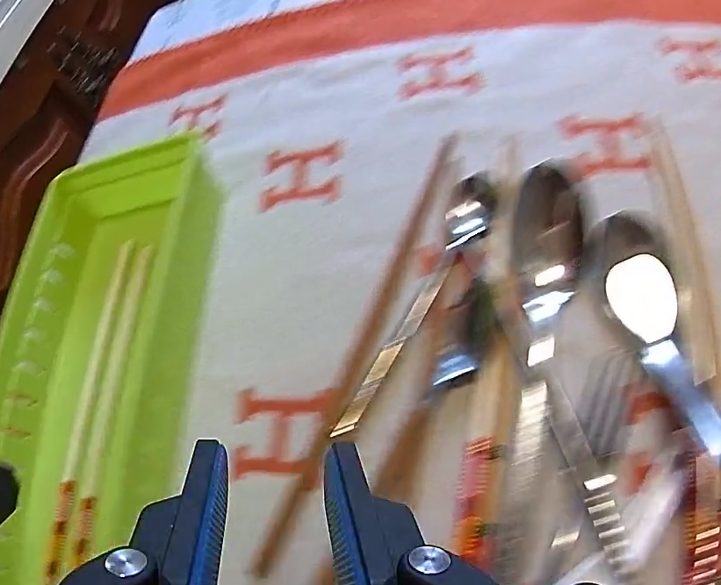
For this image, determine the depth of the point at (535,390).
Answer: 8.5 in
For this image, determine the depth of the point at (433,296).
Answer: 9.8 in
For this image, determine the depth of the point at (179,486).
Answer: 9.4 in
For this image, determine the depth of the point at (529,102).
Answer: 11.3 in
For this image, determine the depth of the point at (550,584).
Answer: 7.0 in
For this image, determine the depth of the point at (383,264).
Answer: 10.4 in
